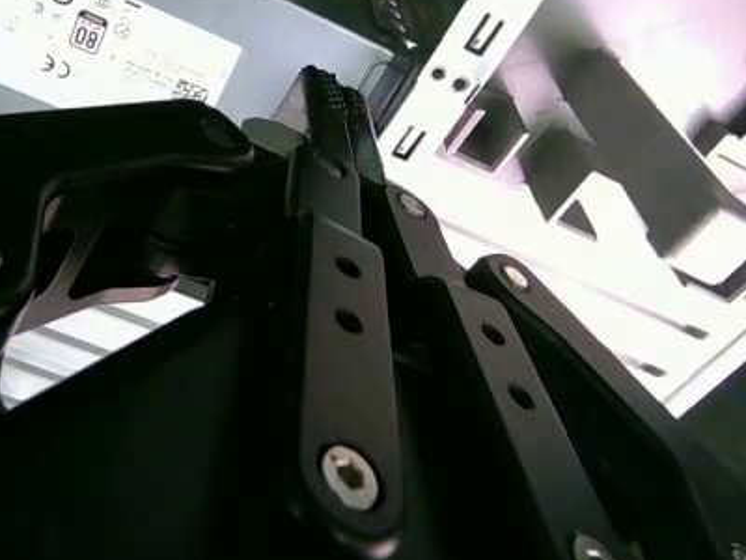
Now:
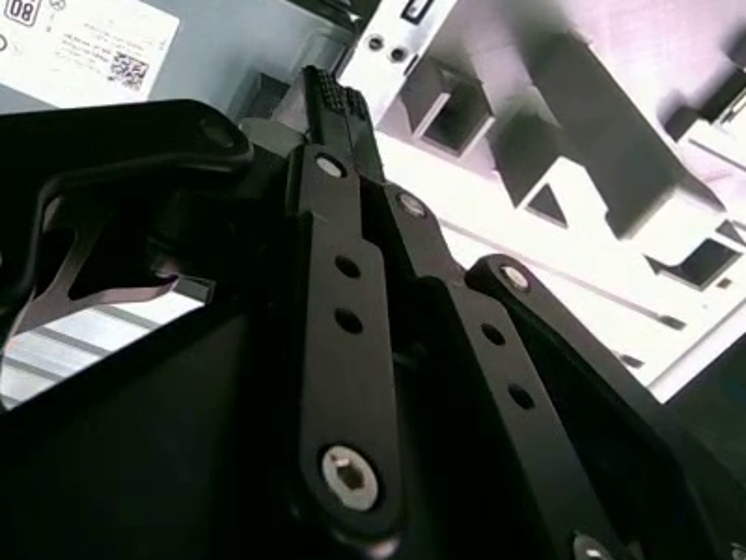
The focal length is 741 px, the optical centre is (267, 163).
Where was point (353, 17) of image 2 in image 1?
[409, 44]
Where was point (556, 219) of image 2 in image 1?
[586, 232]
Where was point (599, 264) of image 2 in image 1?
[627, 276]
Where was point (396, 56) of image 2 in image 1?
[458, 86]
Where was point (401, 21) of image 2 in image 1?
[465, 52]
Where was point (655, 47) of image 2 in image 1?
[685, 63]
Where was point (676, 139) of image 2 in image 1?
[704, 153]
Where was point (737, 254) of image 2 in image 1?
out of view
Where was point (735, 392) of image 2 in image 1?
[742, 395]
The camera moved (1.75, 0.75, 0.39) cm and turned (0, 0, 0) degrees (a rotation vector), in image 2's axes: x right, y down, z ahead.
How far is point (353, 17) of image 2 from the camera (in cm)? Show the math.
Same point in image 1: (409, 44)
Lens distortion: small
With the camera's turn undone = (409, 44) rotated by (0, 0, 0) degrees = (409, 44)
Shift in x = 409 - 353 = 56 px
Pixels from centre = 409 - 267 = 142 px
Depth = (focal length * move right - pixels from centre * move ahead) / shift = (741 * 1.75 - 142 * 0.39) / 56 = (1296.75 - 55.38) / 56 = 1241.37 / 56 = 22.2 cm
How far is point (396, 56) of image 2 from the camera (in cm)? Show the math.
Same point in image 1: (458, 86)
Lens distortion: small
With the camera's turn undone = (458, 86) rotated by (0, 0, 0) degrees = (458, 86)
Shift in x = 458 - 396 = 62 px
Pixels from centre = 458 - 267 = 191 px
Depth = (focal length * move right - pixels from centre * move ahead) / shift = (741 * 1.75 - 191 * 0.39) / 62 = (1296.75 - 74.49) / 62 = 1222.26 / 62 = 19.7 cm
